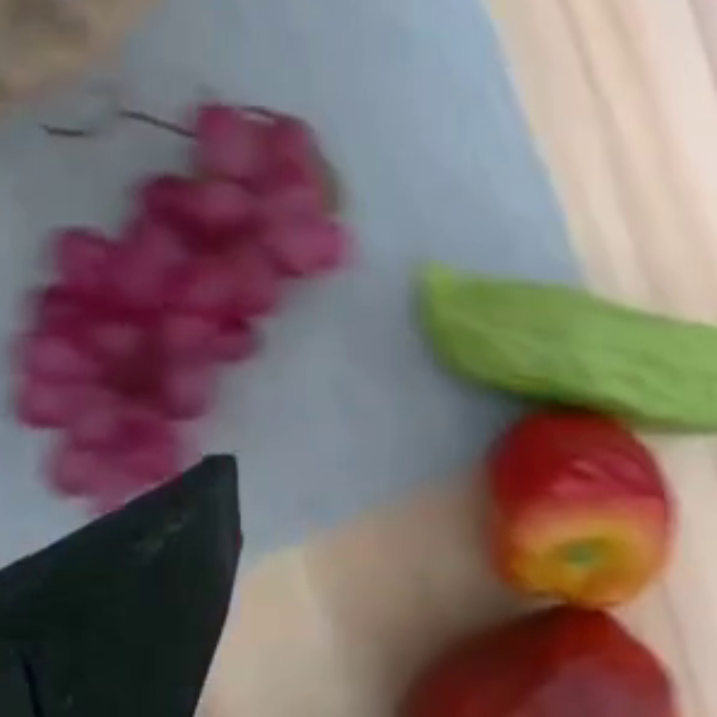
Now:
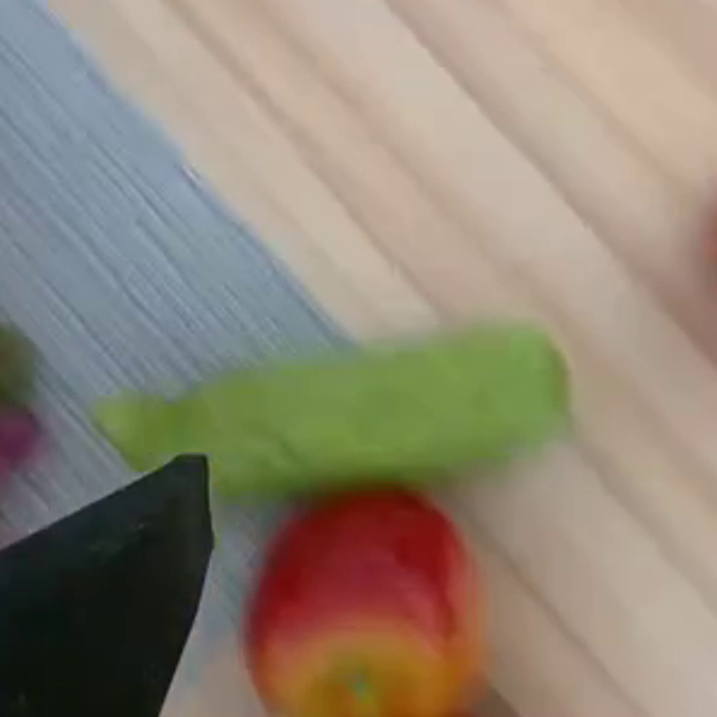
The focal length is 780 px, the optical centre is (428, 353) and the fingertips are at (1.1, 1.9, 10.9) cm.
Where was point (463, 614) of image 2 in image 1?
[667, 533]
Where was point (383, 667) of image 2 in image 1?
[606, 552]
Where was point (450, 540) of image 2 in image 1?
[658, 475]
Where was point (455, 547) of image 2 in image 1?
[661, 482]
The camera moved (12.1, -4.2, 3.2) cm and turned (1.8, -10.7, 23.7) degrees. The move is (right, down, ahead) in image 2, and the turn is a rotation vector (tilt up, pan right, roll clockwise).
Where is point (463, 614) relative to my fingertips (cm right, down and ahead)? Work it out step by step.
In image 1: (667, 533)
Lens distortion: small
Corrected for the turn = (667, 533) rotated by (-1.8, 10.7, -23.7) degrees = (901, 422)
Shift in x = 901 - 463 = 438 px
Pixels from centre = 901 - 428 = 473 px
Depth = (focal length × move right - pixels from centre × move ahead) / shift = (780 × 12.1 - 473 × 3.2) / 438 = (9438 - 1513.6) / 438 = 7924.4 / 438 = 18.1 cm
Right of the camera = (x - centre x) × depth / focal length = (463 - 428) × 18.1 / 780 = 0.8 cm
Down from the camera = (y - centre y) × depth / focal length = (614 - 353) × 18.1 / 780 = 6.1 cm
From the fingertips = (right, down, depth) - fingertips = (0.8, 6.1, 18.1) - (1.1, 1.9, 10.9) = (-0.3, 4.2, 7.2) cm
Between the fingers? no
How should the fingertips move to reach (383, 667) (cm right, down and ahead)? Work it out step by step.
In image 1: (606, 552)
Lens distortion: small
Corrected for the turn = (606, 552) rotated by (-1.8, 10.7, -23.7) degrees = (844, 466)
Shift in x = 844 - 383 = 461 px
Pixels from centre = 844 - 428 = 416 px
Depth = (focal length × move right - pixels from centre × move ahead) / shift = (780 × 12.1 - 416 × 3.2) / 461 = (9438 - 1331.2) / 461 = 8106.8 / 461 = 17.6 cm
Right of the camera = (x - centre x) × depth / focal length = (383 - 428) × 17.6 / 780 = -1.0 cm
Down from the camera = (y - centre y) × depth / focal length = (667 - 353) × 17.6 / 780 = 7.1 cm
From the fingertips = (right, down, depth) - fingertips = (-1.0, 7.1, 17.6) - (1.1, 1.9, 10.9) = (-2.1, 5.2, 6.7) cm
Between the fingers? no
